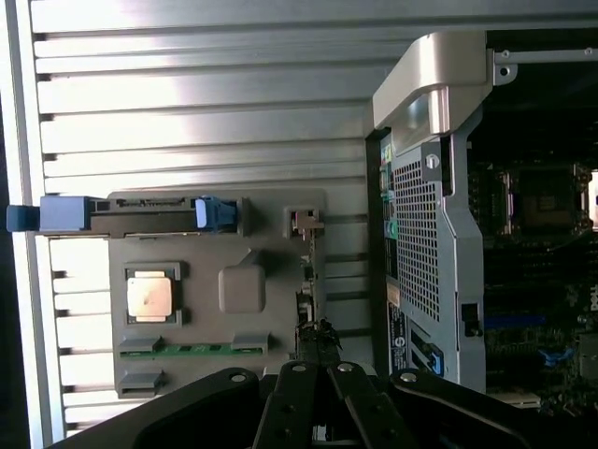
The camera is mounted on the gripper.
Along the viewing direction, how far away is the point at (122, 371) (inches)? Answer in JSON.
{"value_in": 14.7}

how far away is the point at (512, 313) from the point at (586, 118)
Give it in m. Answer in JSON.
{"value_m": 0.207}

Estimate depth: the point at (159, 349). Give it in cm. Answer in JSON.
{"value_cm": 35.9}

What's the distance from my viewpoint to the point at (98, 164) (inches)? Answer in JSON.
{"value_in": 14.7}

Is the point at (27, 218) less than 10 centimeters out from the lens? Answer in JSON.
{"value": false}

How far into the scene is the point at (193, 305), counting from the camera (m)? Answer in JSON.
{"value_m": 0.373}

